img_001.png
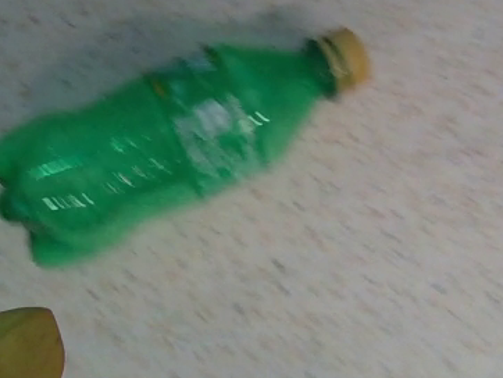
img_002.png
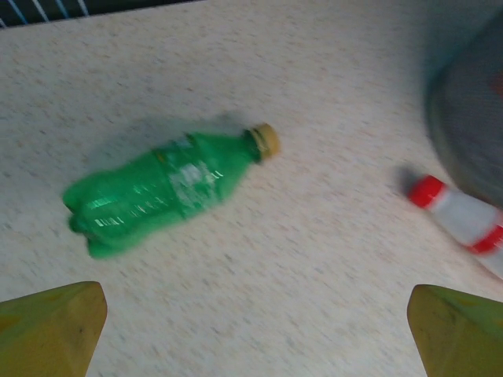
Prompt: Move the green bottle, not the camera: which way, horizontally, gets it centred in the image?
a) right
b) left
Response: a

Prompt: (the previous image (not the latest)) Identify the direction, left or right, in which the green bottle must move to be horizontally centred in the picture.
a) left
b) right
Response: b

